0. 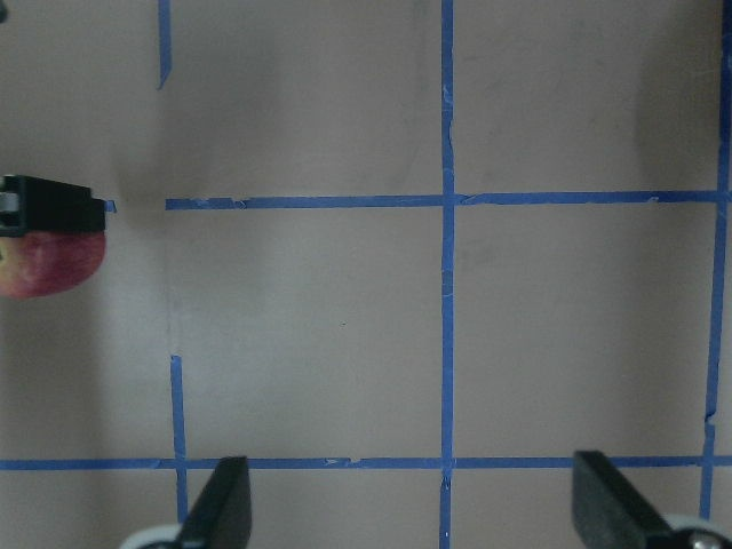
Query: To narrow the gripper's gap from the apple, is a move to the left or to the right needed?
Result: left
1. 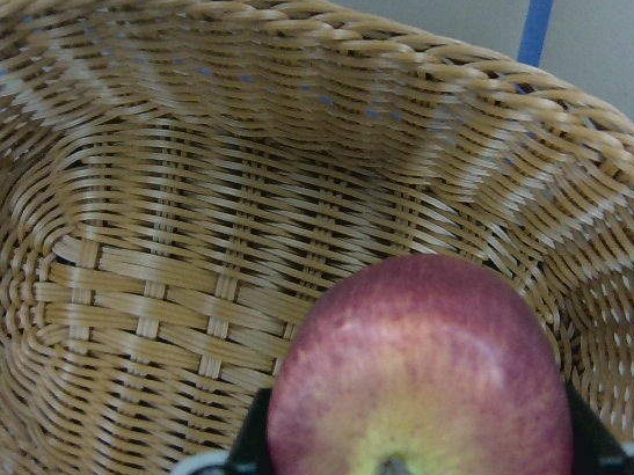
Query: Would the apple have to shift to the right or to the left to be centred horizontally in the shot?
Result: left
